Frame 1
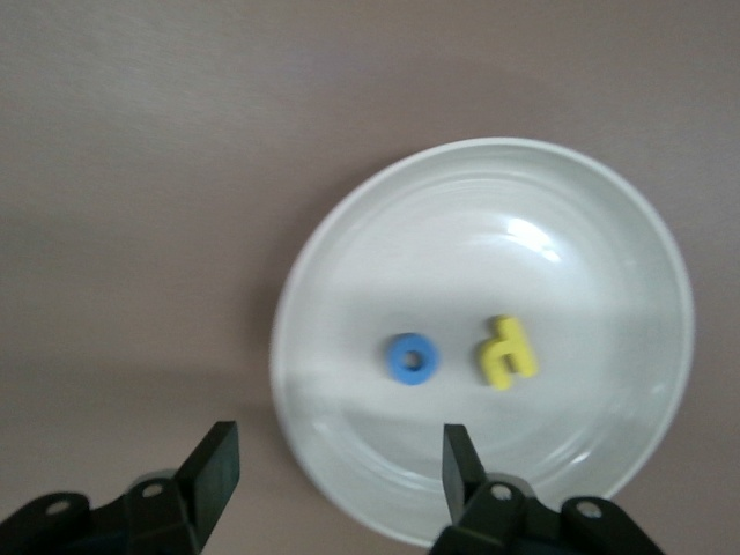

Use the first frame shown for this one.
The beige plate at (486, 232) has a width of 0.199 meters.
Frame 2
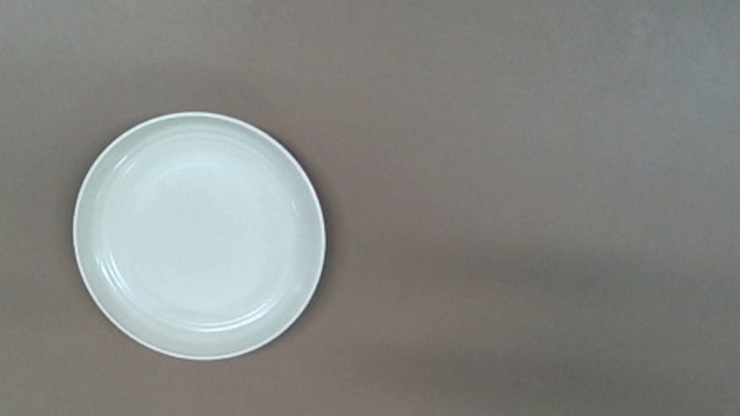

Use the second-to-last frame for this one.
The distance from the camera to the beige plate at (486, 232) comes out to 0.216 meters.
